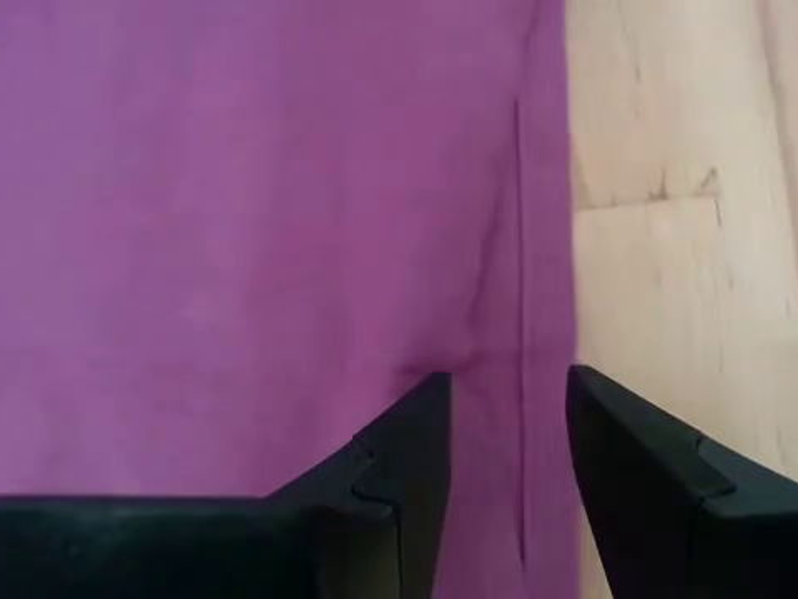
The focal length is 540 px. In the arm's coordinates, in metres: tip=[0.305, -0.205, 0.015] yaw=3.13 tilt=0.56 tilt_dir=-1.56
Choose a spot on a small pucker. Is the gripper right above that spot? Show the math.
Small pucker: at (456, 358)
Where the gripper would land: (506, 402)
Offset right in the image ≈ -0.012 m
Offset up in the image ≈ 0.011 m
Image right, in the arm's axes = (cos(yaw), sin(yaw)) = (cos(3.13), sin(3.13)) = (-1.000, 0.012)
Image up, in the arm's axes = (-sin(yaw), cos(yaw)) = (-0.012, -1.000)
Move = offset right × image right + offset up × image up = -0.012 × (-1.000, 0.012) + 0.011 × (-0.012, -1.000) = (0.012, -0.011) m
Target = tip + move = (0.305, -0.205) + (0.012, -0.011) = (0.317, -0.216) m
Distance to move = √(0.012² + (-0.011)²) = 0.016 m
Lined up (within 0.02 m)? 0.016 < 0.02, so yes
